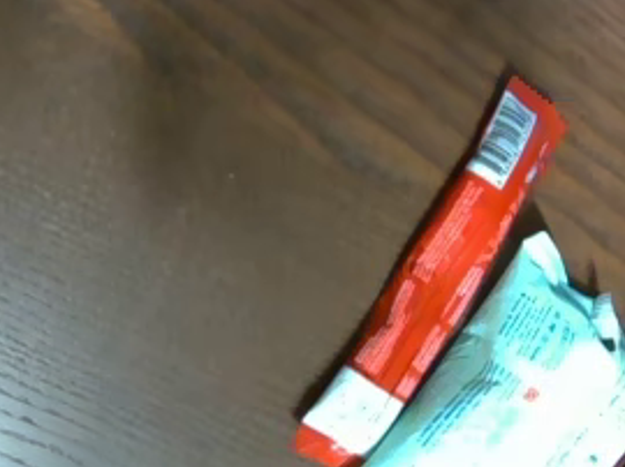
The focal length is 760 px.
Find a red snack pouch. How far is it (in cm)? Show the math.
Position in the image: (427, 299)
Endpoints: (325, 463), (546, 100)
Apparent size = sqrt((546 - 325)^2 + (463 - 100)^2) = 425 px
True size ≈ 15.4 cm
Distance from the camera = focal length * true size / apparent size = 760 * 15.4 / 425 = 27.5 cm
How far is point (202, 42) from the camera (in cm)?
25.8
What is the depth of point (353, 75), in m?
0.269
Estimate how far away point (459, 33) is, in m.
0.275
